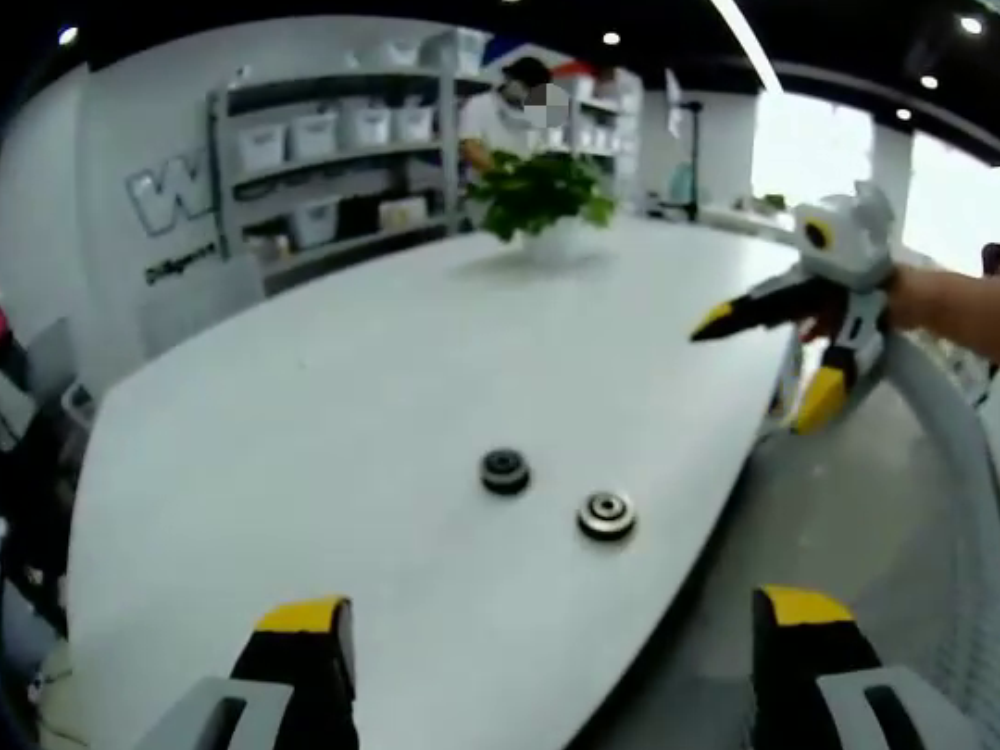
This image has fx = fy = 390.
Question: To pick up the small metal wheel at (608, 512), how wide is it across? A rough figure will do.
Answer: Just about 4 centimetres.

